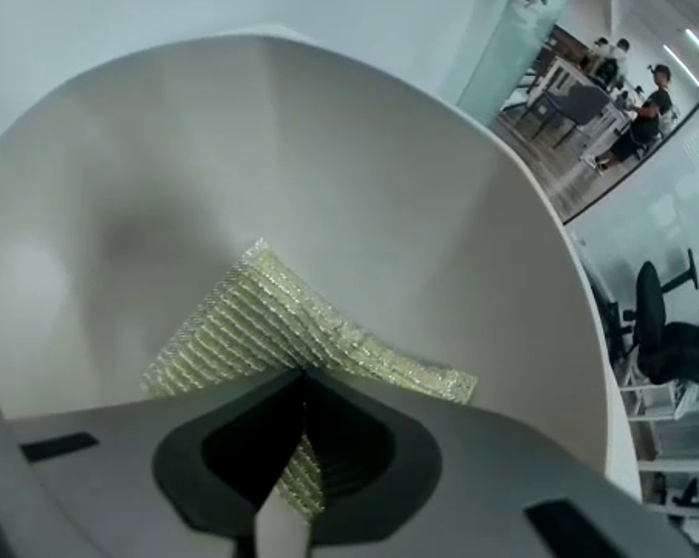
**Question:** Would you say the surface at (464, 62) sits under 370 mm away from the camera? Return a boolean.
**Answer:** False

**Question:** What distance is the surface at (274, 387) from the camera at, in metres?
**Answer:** 0.072 m

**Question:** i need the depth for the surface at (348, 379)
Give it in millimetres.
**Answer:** 79 mm

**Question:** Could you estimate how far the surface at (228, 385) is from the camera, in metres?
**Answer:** 0.067 m

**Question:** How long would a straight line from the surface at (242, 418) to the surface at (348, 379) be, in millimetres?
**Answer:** 38 mm

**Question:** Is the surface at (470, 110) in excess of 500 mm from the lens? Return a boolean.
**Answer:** True

